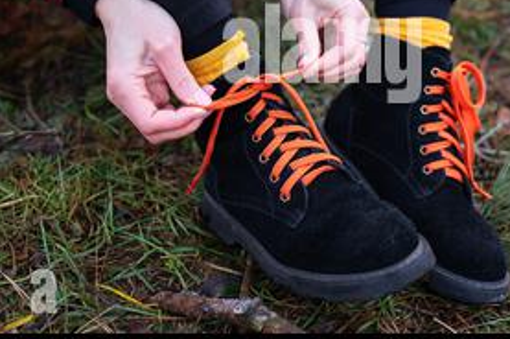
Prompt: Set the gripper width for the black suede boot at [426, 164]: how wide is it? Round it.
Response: Roughly 10cm.

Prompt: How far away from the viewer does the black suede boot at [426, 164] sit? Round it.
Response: Roughly 114cm.

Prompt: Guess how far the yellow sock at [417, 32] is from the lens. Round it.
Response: Roughly 116cm.

